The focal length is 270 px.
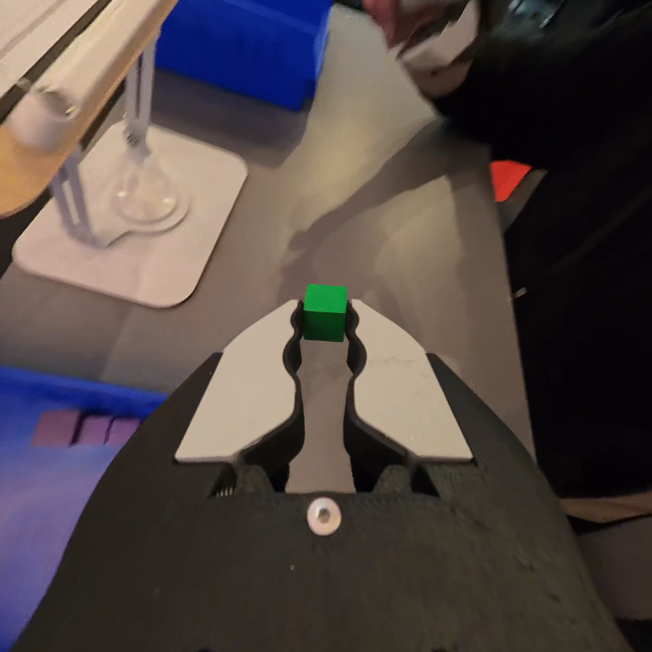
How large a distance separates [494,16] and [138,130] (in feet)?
1.182

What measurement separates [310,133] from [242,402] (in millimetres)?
458

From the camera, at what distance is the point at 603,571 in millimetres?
326

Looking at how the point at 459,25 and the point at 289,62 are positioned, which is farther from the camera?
the point at 289,62

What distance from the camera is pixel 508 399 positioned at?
1.089ft

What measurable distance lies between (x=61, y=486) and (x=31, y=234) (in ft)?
0.782

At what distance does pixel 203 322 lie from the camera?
283mm

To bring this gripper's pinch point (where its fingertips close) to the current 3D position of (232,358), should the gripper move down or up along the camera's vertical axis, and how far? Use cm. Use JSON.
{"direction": "down", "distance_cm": 2.1}

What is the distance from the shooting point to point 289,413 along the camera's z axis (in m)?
0.072

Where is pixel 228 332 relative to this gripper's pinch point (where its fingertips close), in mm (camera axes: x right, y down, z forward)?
(-102, 17, 143)

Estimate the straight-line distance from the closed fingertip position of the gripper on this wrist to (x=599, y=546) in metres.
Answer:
0.476

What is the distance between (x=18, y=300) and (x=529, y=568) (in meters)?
0.384

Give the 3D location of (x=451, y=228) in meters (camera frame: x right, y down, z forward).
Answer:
(0.188, -0.146, 0.410)

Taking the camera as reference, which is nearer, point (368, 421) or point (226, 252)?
point (368, 421)

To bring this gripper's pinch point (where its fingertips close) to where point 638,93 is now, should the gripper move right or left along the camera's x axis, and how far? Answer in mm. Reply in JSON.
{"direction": "right", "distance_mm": 353}

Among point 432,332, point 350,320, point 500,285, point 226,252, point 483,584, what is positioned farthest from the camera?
point 500,285

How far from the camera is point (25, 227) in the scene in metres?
0.276

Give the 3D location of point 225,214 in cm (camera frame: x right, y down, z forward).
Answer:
(-12.1, -13.4, 32.9)

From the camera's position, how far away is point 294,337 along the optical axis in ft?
0.327

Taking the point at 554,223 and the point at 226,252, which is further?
the point at 554,223

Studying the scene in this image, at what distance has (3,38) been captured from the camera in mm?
126

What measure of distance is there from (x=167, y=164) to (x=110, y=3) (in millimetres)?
178

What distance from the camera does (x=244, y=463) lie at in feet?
0.205

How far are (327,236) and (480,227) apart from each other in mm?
250

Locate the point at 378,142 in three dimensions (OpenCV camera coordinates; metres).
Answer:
(0.085, -0.295, 0.439)

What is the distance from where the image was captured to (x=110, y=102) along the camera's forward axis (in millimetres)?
351

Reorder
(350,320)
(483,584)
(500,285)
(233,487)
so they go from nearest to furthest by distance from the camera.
(483,584)
(233,487)
(350,320)
(500,285)
